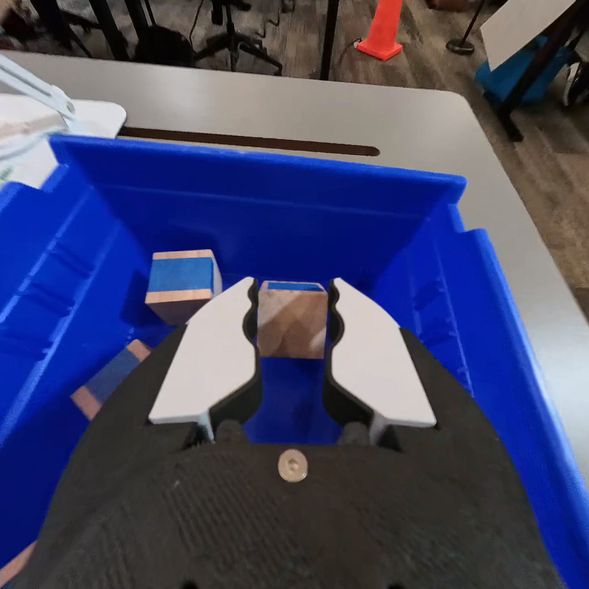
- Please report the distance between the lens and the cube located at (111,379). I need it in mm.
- 130 mm.
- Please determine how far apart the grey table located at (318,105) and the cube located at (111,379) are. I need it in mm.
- 397 mm.
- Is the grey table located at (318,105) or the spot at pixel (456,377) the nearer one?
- The spot at pixel (456,377).
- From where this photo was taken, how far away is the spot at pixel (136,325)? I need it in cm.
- 18.4 cm.
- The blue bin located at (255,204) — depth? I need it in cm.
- 15.0 cm.
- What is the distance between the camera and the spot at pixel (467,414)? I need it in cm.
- 6.5 cm.
